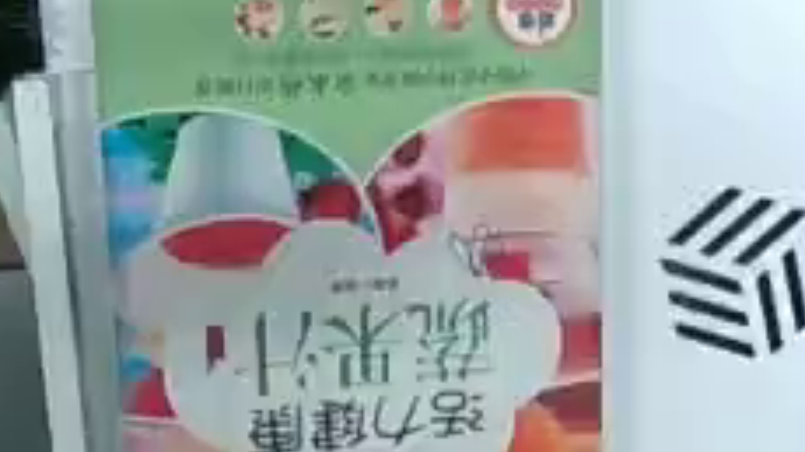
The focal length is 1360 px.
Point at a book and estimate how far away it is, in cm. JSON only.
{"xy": [344, 110], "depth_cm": 45.7}
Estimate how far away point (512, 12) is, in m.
0.465
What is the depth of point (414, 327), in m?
0.476
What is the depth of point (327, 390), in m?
0.473
